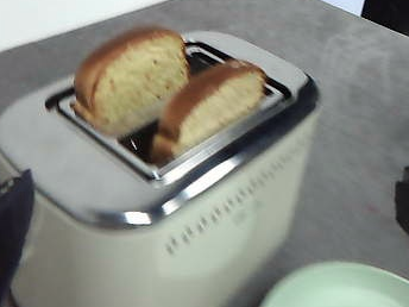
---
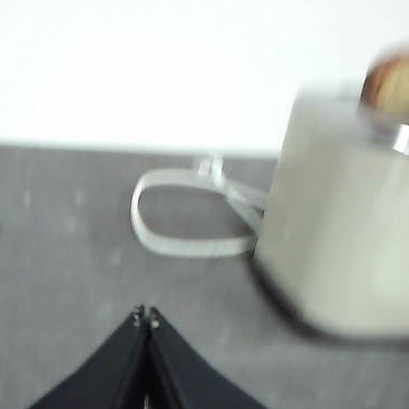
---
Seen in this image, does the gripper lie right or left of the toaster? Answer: left
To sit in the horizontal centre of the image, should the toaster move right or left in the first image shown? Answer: right
